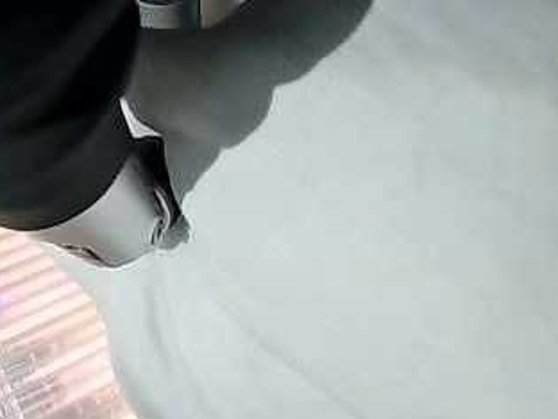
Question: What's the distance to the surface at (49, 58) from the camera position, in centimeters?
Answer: 6.1 centimeters

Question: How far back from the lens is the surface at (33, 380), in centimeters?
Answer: 119.0 centimeters

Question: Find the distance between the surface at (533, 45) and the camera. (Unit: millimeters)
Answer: 99 millimeters

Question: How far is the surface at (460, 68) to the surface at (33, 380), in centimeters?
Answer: 130.4 centimeters

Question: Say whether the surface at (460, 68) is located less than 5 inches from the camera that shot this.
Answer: yep

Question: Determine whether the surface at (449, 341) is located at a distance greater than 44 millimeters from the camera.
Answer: yep

